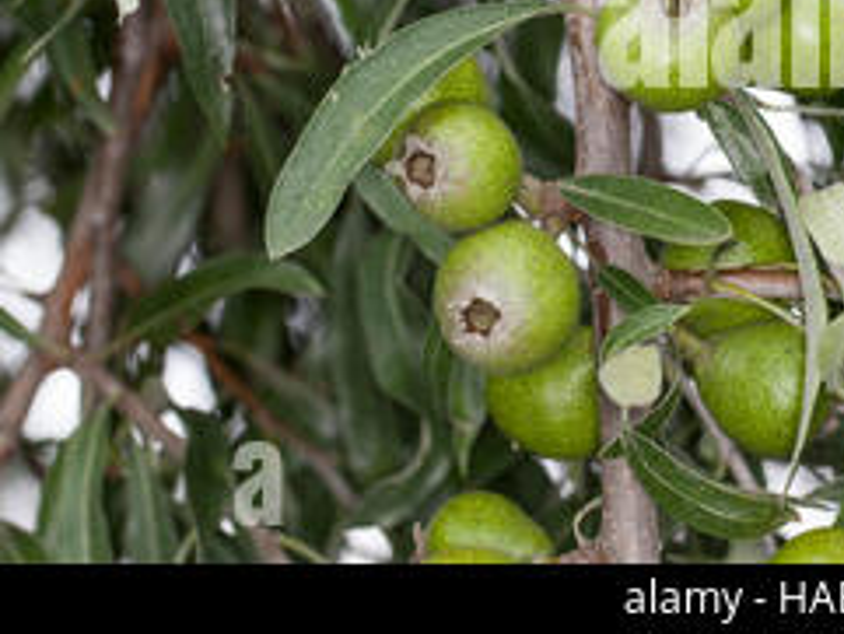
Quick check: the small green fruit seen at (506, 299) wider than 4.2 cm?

no

